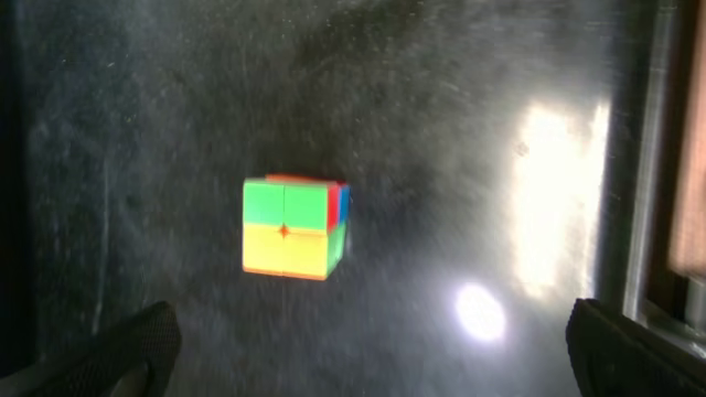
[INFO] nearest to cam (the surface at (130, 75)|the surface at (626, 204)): the surface at (626, 204)
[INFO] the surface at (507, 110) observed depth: 224 millimeters
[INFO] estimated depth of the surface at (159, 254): 281 millimeters
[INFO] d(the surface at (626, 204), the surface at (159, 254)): 324 millimeters
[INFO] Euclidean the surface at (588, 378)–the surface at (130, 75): 322 millimeters
